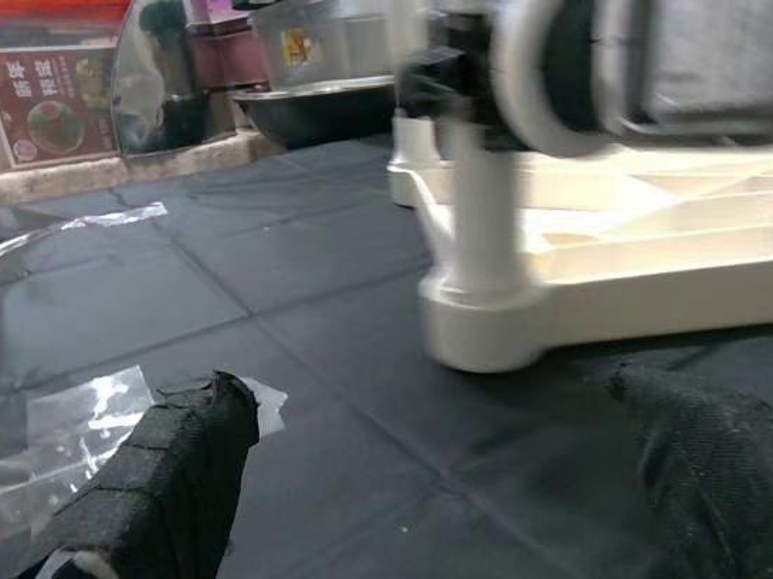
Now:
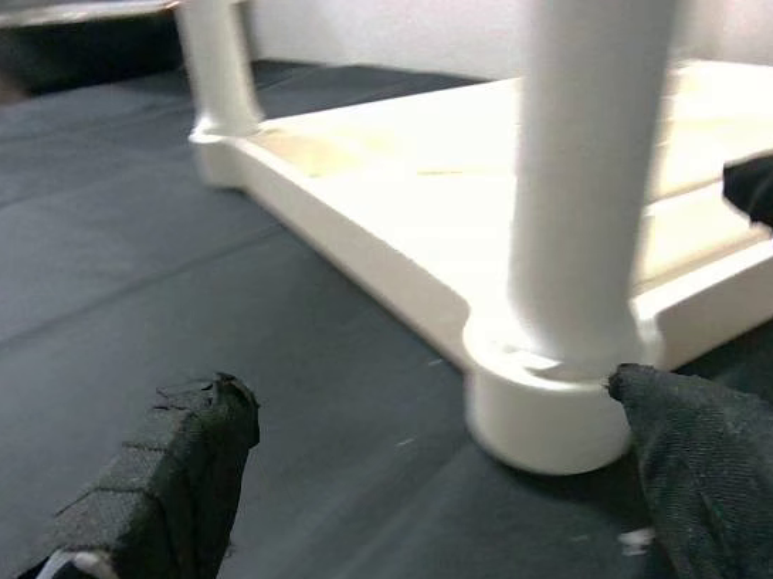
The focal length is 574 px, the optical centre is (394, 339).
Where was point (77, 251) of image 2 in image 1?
[339, 251]
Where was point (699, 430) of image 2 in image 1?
on the gripper
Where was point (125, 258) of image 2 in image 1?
[375, 258]
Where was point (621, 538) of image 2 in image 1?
out of view
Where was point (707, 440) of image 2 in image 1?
on the gripper
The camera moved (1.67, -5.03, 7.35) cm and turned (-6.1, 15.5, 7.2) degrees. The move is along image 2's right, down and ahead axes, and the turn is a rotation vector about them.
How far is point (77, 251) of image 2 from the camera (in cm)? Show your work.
Same point in image 1: (339, 251)
Lens distortion: small
Without the rotation = (339, 251) rotated by (6.1, -15.5, -7.2) degrees = (155, 197)
Shift in x = 155 - 77 = 78 px
Pixels from centre = 155 - 394 = -239 px
Depth = (focal length * move right - pixels from centre * move ahead) / shift = (574 * 1.67 - (-239) * 7.35) / 78 = (958.58 - (-1756.65)) / 78 = 2715.23 / 78 = 34.8 cm
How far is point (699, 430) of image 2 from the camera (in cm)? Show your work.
Same point in image 1: it moves with the camera, so can't triangulate
Depth by eye ≈ 7.8 cm
